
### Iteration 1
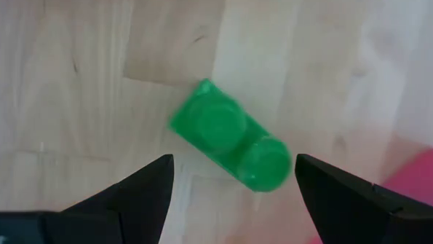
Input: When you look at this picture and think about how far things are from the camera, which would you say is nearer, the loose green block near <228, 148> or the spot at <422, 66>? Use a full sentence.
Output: Of the loose green block near <228, 148> and the spot at <422, 66>, the lower depth value goes to the loose green block near <228, 148>.
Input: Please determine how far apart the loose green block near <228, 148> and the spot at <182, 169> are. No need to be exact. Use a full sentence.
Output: From the loose green block near <228, 148> to the spot at <182, 169> it is 0.04 m.
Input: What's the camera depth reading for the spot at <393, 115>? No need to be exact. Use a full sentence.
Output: The z-distance from the camera to the spot at <393, 115> is 0.17 m.
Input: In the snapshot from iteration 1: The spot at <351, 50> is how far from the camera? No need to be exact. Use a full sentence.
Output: The spot at <351, 50> is at a depth of 0.15 m.
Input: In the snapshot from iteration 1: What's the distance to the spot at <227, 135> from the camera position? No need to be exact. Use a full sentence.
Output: The spot at <227, 135> sits 0.10 m from the camera.

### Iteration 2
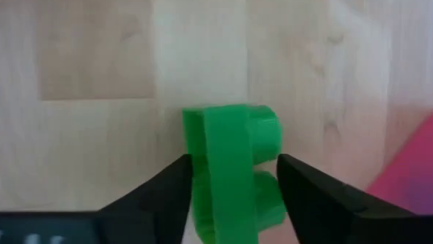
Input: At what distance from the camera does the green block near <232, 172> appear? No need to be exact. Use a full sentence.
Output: The green block near <232, 172> sits 0.09 m from the camera.
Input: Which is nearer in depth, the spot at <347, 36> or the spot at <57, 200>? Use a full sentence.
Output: Looking at the spot at <347, 36> and the spot at <57, 200>, what sits nearer the lens is the spot at <57, 200>.

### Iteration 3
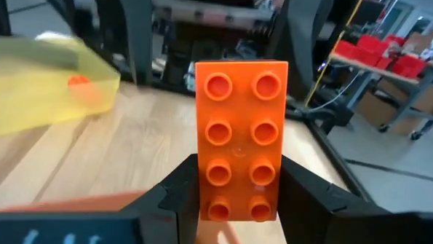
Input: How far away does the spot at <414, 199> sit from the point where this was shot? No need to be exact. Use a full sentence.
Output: From the lens, the spot at <414, 199> is about 2.03 m away.
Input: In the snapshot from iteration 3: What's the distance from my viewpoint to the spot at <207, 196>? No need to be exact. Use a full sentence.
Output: The spot at <207, 196> is at a depth of 0.09 m.
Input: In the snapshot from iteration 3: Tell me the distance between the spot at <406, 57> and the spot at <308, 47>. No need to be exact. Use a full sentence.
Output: distance from the spot at <406, 57> to the spot at <308, 47> is roughly 3.06 m
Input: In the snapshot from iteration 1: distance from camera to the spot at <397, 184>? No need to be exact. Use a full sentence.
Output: The spot at <397, 184> sits 0.17 m from the camera.
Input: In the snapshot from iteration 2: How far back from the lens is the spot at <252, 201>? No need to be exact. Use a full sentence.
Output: The depth of the spot at <252, 201> is 0.09 m.
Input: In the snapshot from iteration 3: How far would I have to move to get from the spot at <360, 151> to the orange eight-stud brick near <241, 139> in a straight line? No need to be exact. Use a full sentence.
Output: A straight line from the spot at <360, 151> to the orange eight-stud brick near <241, 139> would be 2.83 m long.
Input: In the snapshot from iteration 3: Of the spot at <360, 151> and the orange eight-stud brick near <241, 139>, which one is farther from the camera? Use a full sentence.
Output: Comparing the orange eight-stud brick near <241, 139> with the spot at <360, 151>, the object at greater depth is the spot at <360, 151>.
